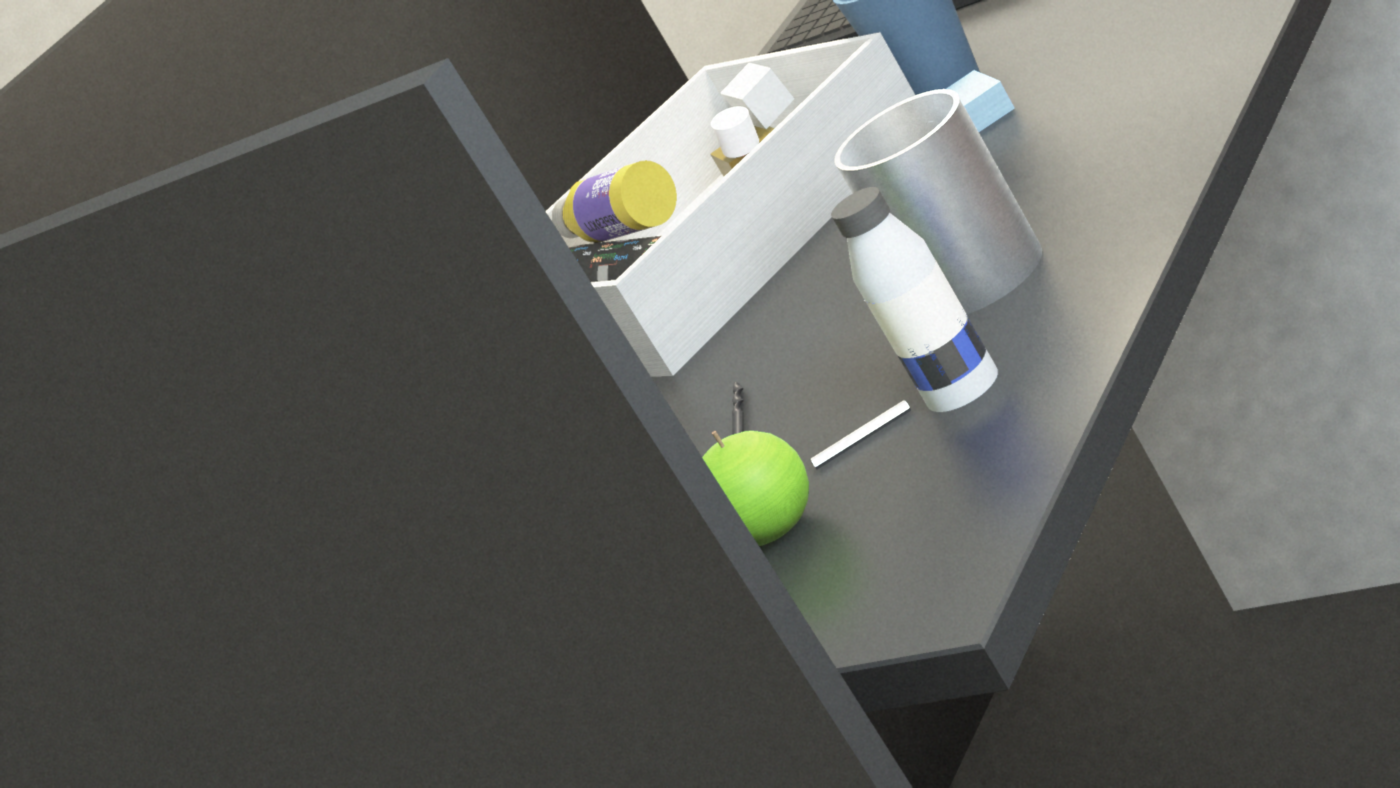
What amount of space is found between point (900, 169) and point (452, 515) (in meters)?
0.478

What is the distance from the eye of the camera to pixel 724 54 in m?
3.678

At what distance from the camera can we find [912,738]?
2.679 metres

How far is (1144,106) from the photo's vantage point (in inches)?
65.62

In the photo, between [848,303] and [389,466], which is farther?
[848,303]

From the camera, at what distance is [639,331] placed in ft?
5.565

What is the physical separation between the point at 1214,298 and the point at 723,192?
2.921 feet

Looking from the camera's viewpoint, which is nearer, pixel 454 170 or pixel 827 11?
pixel 454 170

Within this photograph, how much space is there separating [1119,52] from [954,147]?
12.20 inches

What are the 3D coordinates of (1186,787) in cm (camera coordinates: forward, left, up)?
(250.3, -47.3, -38.2)

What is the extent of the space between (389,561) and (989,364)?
0.430 metres

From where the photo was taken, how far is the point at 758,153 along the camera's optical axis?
175.5cm

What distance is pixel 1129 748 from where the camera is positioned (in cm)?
260.5

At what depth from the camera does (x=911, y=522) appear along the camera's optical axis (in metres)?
1.362

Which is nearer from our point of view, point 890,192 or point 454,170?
point 454,170

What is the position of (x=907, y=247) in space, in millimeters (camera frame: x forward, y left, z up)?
(1413, -114, 80)

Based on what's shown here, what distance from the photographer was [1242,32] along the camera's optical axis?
1684 mm
